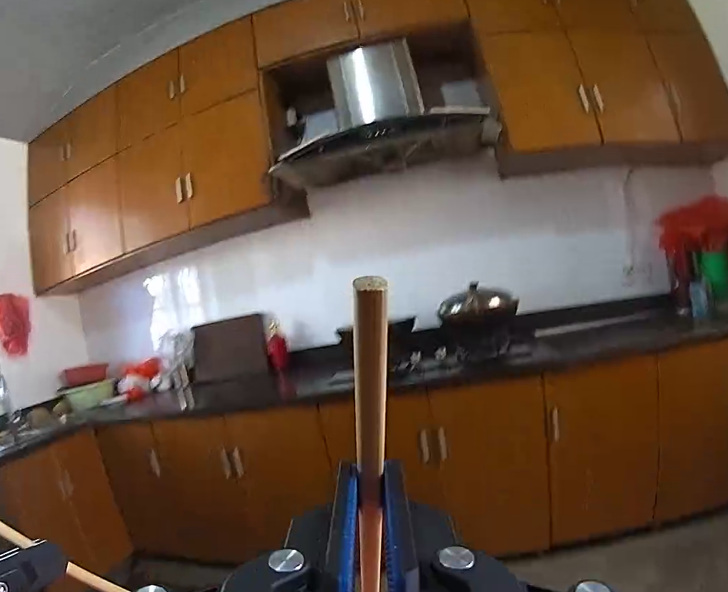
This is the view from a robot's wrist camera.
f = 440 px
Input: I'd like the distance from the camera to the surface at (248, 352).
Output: Measured from the camera, the surface at (248, 352) is 2.02 metres away.
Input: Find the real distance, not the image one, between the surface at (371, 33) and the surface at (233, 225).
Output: The 3D distance between the surface at (371, 33) and the surface at (233, 225) comes to 1.01 metres.
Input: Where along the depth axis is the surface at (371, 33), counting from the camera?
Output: Looking through the camera, the surface at (371, 33) is about 1.57 metres away.
